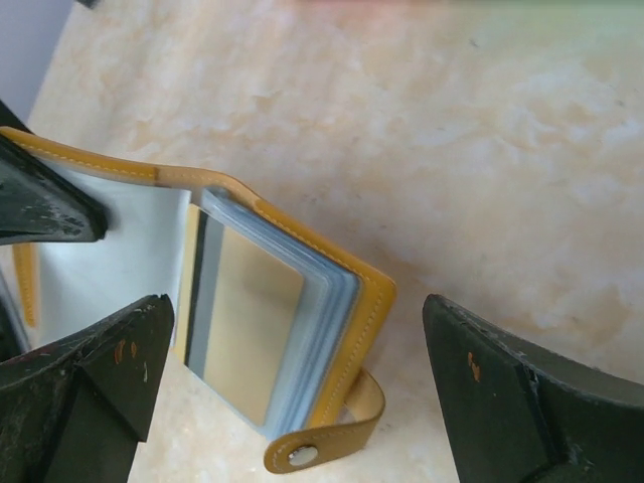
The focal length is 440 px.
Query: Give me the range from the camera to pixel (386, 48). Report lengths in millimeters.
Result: 227 millimeters
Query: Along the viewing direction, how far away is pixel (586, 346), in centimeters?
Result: 14.8 centimeters
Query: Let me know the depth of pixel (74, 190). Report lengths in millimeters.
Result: 153 millimeters
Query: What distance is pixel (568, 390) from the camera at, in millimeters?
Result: 73 millimeters
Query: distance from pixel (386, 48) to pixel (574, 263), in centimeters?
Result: 14.0 centimeters
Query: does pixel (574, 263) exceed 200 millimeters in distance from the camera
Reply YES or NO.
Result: NO
